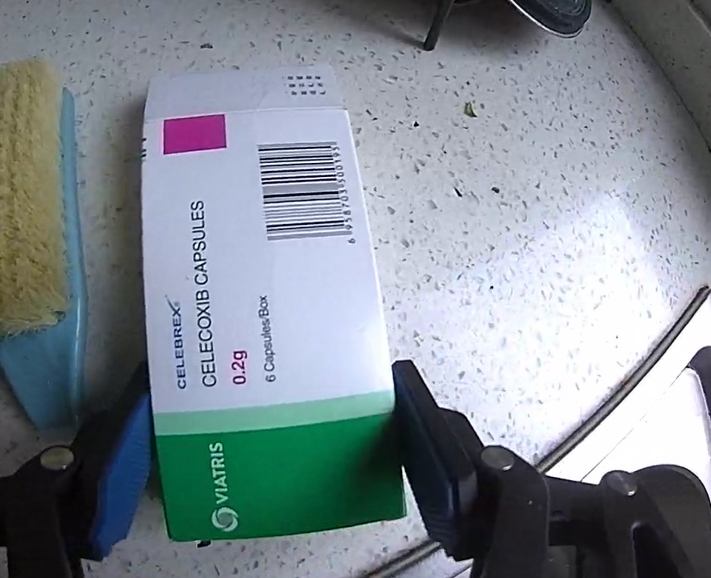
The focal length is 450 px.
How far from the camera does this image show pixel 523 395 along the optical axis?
0.508 feet

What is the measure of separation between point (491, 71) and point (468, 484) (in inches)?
6.69

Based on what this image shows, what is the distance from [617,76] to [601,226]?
99 millimetres

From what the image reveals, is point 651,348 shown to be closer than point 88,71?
No

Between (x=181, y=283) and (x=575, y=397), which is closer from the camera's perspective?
(x=181, y=283)

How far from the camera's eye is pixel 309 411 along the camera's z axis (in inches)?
4.10

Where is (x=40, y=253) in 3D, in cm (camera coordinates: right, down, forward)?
(-8.9, -0.9, 10.4)

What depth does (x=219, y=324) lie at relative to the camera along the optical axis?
0.341ft

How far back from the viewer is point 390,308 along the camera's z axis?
149 mm

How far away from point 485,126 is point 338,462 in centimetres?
13.9

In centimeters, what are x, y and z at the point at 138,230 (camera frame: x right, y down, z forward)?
(-7.2, -1.9, 13.5)

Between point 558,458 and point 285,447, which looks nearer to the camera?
point 285,447

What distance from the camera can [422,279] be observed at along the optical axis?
15.3 cm

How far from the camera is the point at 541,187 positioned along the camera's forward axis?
0.171 meters

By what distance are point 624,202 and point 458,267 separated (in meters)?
0.100

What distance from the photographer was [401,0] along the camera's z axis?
174 mm

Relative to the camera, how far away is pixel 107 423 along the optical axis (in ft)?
0.276

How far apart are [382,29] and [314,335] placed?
5.44 inches

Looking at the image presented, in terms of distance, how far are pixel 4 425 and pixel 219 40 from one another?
0.557ft

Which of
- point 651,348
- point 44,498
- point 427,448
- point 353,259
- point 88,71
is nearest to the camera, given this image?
point 44,498

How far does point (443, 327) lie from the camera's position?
5.98 inches

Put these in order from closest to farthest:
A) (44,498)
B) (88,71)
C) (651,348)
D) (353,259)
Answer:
1. (44,498)
2. (353,259)
3. (88,71)
4. (651,348)

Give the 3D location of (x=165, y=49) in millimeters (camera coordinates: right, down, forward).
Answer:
(-73, -96, 148)
